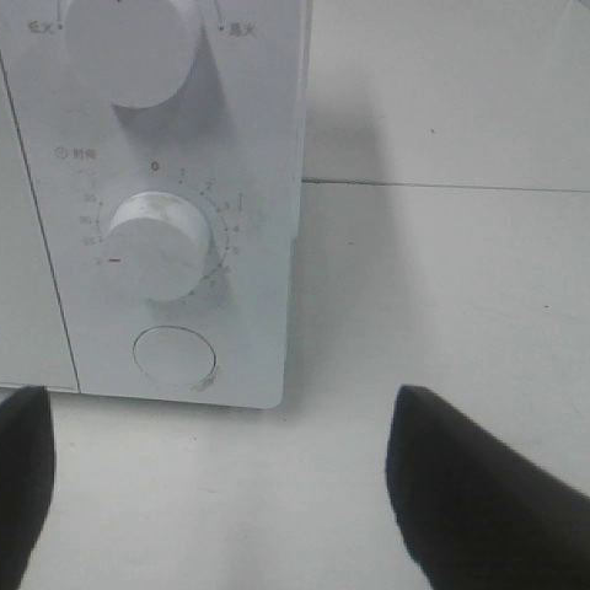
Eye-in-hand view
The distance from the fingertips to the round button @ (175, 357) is 14.4 centimeters.
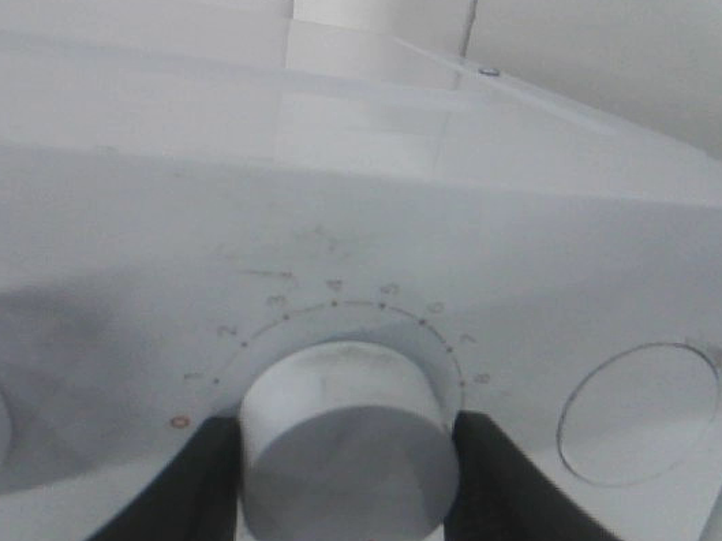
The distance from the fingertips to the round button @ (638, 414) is 5.9 centimeters.
